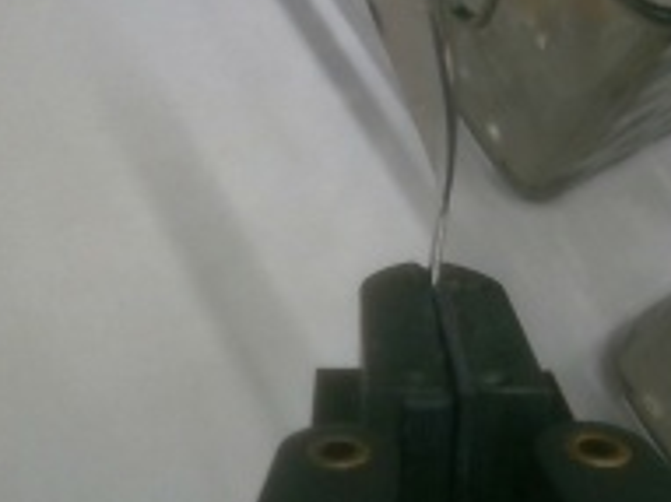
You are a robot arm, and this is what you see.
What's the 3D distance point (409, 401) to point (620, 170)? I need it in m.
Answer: 0.143m
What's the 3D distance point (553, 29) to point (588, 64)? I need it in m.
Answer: 0.009m
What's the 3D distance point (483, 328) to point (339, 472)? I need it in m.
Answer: 0.028m
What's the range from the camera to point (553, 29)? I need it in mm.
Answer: 142mm
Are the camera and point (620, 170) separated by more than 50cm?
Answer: no
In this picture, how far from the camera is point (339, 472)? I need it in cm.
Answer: 6.5cm
